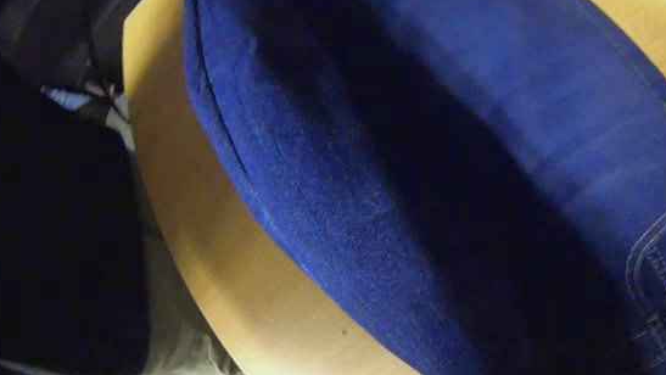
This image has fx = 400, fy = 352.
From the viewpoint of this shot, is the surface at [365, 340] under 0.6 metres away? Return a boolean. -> true
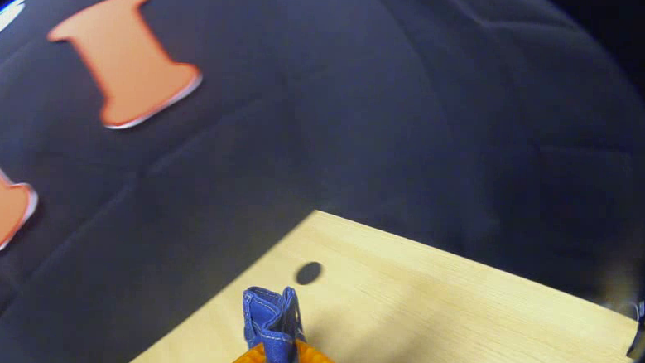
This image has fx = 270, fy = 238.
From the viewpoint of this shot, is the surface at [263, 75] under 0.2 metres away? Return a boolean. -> false
